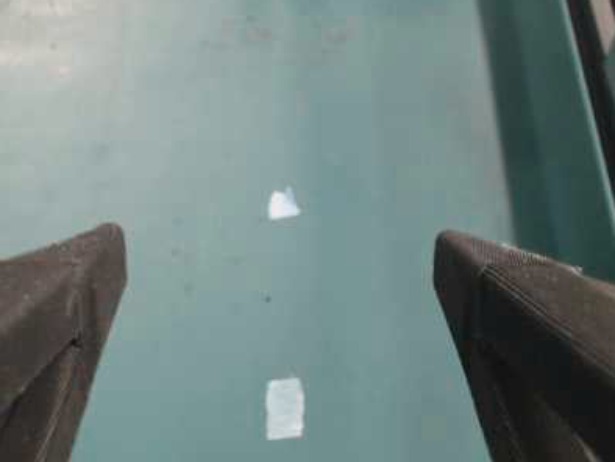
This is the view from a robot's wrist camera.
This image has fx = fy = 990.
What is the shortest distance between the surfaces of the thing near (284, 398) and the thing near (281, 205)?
58 mm
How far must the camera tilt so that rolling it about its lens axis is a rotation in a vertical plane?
53°
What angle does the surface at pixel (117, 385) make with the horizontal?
0°
